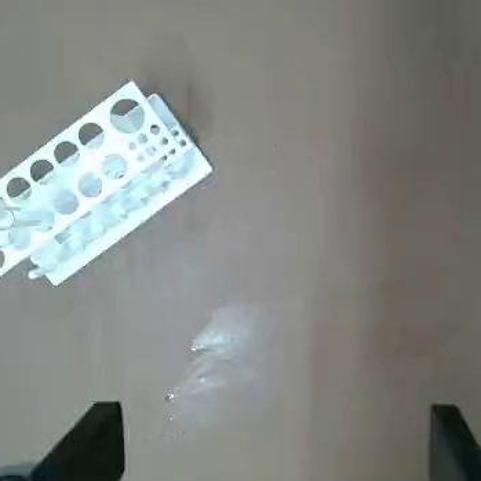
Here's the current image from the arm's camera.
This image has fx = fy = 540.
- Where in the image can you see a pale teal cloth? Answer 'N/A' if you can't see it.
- N/A
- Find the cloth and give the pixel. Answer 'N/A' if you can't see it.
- N/A
